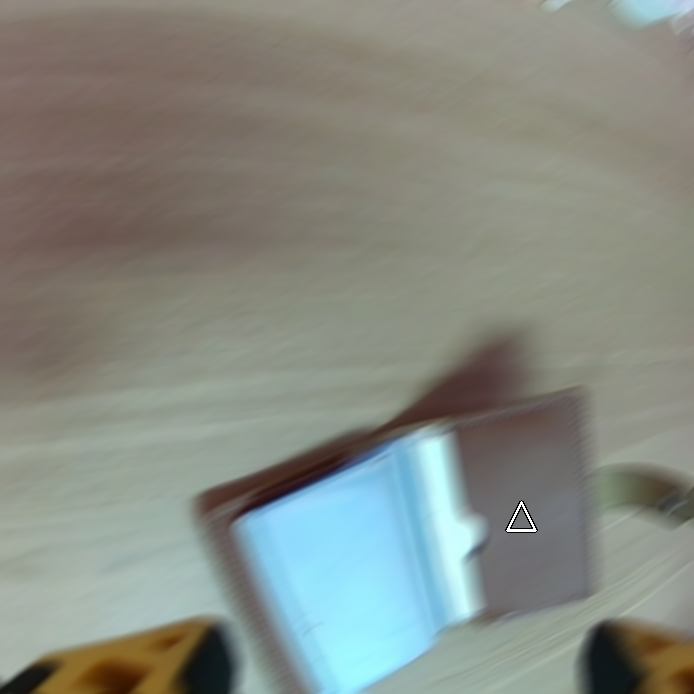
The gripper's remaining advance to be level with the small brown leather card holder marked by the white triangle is 11 centimetres.
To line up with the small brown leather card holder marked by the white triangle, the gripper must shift right.
